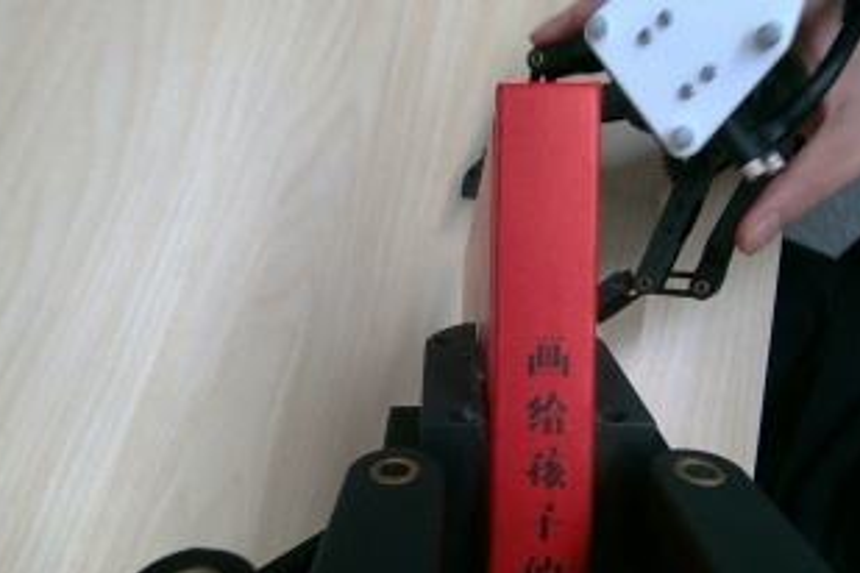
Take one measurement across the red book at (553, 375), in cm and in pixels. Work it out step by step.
True size ≈ 1.3 cm
Endpoints: (489, 374), (594, 376)
Size in pixels = √((594 - 489)² + (376 - 374)²) = 105 px
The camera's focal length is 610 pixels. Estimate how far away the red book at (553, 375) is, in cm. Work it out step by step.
Depth = focal length × true size / size in pixels = 610 × 1.3 / 105 = 7.6 cm
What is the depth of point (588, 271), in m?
0.073
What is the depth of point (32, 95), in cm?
30.8
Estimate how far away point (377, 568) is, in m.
0.057
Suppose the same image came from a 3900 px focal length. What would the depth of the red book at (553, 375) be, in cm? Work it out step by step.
Depth = focal length × true size / size in pixels = 3900 × 1.3 / 105 = 48.3 cm
